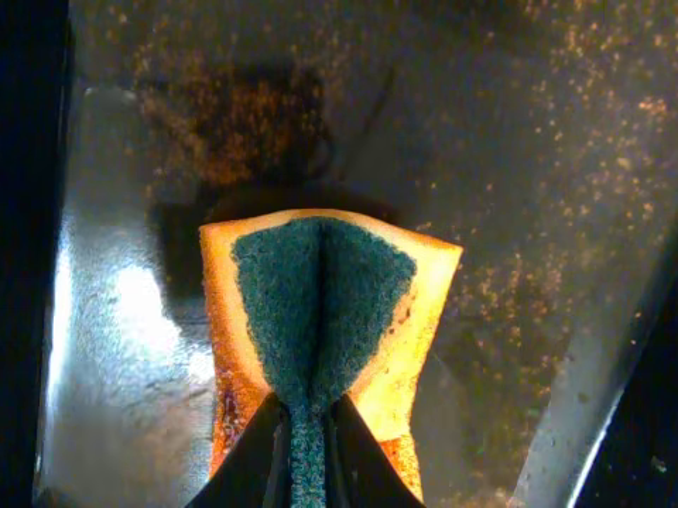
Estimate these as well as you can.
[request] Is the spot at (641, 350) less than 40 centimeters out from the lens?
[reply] yes
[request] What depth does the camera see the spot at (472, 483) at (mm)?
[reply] roughly 159 millimeters
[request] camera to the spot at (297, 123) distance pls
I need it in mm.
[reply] roughly 115 millimeters
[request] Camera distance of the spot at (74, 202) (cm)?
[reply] roughly 11.0 centimeters
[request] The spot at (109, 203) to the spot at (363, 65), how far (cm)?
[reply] roughly 7.2 centimeters
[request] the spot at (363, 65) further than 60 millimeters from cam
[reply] yes
